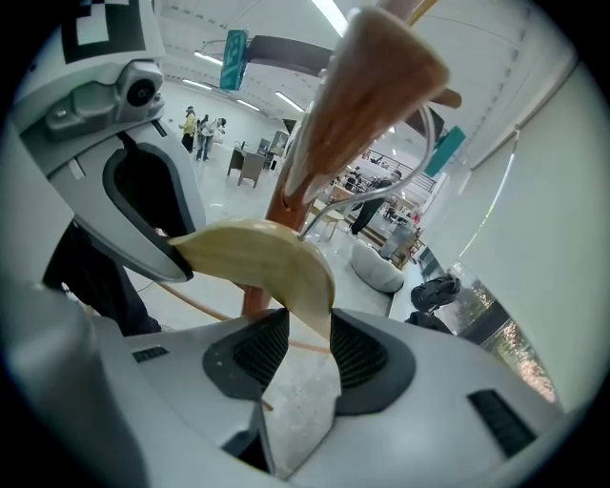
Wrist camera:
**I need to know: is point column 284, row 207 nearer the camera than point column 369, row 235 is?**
Yes

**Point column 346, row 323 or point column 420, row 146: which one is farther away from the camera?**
point column 420, row 146

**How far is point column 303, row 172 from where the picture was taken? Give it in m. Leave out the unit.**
0.10

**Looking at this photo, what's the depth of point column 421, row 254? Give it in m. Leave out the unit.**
2.45

